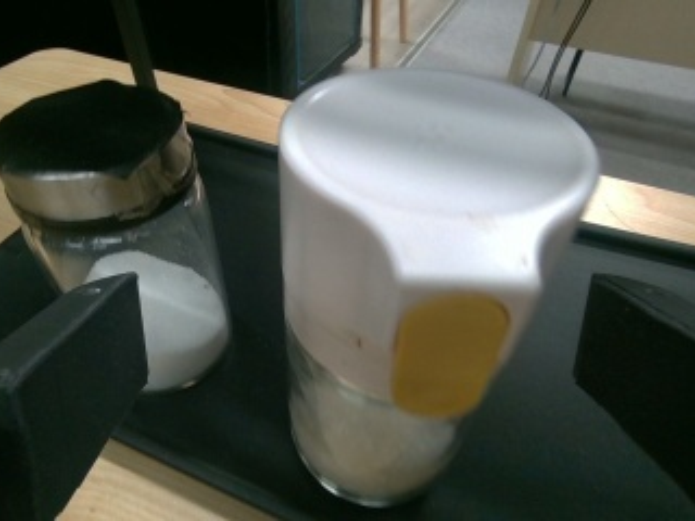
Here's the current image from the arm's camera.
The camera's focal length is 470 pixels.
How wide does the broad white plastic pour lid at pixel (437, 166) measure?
Approximately 0.048 m.
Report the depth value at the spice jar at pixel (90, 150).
Approximately 0.126 m.
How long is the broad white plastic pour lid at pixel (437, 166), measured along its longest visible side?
Approximately 0.073 m.
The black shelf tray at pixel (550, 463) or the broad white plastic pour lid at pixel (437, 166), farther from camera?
The black shelf tray.
